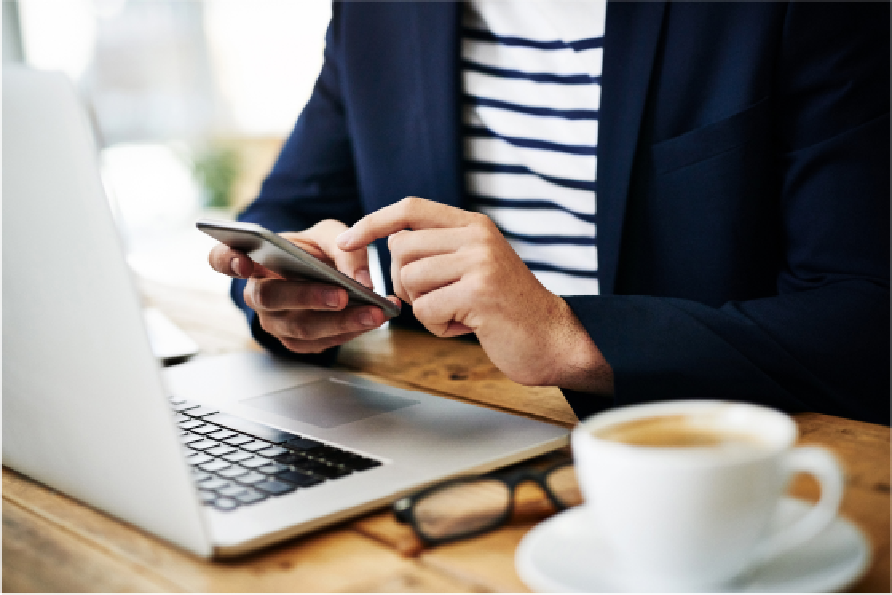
**Question:** Compute the real length of the smartphone at (289, 260). Use centimetres.
**Answer:** 13.8

**Question:** is the white coffee cup at (694, 490) thinner than 20 cm across
Write 1 for yes and 0 for no.
**Answer:** 1

